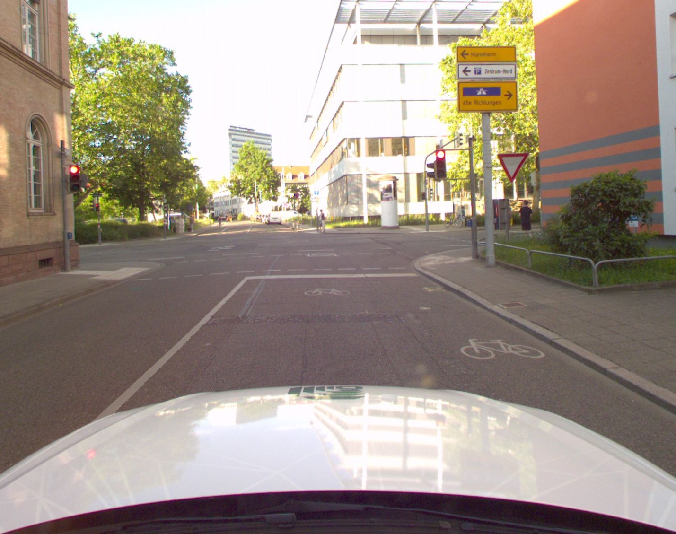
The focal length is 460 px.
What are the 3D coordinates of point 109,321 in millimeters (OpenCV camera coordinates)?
(-3651, 836, 7328)

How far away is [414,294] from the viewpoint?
8920 mm

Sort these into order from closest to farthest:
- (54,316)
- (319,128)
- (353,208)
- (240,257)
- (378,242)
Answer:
(54,316) < (240,257) < (378,242) < (353,208) < (319,128)

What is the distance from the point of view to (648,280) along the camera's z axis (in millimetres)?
7975

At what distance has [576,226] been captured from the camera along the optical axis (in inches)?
382

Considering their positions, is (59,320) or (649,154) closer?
(59,320)

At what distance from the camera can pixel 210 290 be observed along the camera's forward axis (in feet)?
31.9

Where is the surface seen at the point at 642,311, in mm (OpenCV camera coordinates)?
(4075, 553, 6457)

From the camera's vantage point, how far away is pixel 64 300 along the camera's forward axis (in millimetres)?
9355

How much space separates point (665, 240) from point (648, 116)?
3247 mm

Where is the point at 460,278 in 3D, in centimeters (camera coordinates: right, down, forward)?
(266, 21, 1019)

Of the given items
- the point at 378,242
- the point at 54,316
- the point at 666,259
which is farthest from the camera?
the point at 378,242

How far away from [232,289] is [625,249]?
760 cm

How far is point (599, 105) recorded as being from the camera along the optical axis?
45.4ft

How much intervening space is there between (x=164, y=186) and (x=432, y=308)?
140 ft

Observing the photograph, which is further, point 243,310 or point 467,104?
point 467,104

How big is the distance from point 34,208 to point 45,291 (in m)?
4.09

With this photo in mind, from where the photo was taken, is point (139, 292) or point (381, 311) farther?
point (139, 292)

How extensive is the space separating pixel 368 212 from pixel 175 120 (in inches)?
855

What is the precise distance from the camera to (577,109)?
14.8 metres

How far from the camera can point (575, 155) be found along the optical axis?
1518cm

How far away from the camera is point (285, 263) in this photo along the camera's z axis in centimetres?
1411

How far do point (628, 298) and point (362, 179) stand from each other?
40.6 metres
